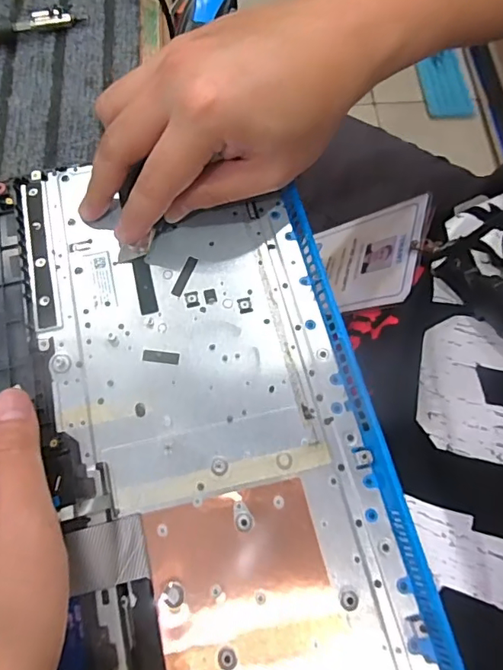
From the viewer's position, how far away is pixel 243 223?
0.290 meters

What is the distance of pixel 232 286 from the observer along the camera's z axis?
281 mm

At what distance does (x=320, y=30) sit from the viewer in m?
0.224

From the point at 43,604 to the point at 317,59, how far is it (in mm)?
253

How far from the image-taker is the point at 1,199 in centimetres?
27.6

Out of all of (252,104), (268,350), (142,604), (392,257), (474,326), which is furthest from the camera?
(392,257)

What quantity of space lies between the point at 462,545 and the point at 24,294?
10.42 inches

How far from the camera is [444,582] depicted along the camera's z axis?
28.6cm

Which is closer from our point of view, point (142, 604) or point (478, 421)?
point (142, 604)

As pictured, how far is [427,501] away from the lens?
0.998 ft

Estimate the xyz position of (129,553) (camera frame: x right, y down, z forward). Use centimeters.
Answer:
(-6.0, 9.8, 24.6)

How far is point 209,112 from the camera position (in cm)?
20.7

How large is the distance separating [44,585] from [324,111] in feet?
0.761

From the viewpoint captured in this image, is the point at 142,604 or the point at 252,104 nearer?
the point at 252,104

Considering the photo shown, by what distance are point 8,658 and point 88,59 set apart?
333mm

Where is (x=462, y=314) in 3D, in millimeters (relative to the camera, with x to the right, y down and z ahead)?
(120, -18, 312)

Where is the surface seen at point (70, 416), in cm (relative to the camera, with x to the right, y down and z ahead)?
(-9.6, 3.9, 25.7)

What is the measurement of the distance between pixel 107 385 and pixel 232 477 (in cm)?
7.8

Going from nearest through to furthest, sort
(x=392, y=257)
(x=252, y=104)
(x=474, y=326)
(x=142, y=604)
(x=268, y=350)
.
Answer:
(x=252, y=104), (x=142, y=604), (x=268, y=350), (x=474, y=326), (x=392, y=257)

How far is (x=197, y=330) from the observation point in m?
0.274

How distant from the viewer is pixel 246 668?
24.3cm

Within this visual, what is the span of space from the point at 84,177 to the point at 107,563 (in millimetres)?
211
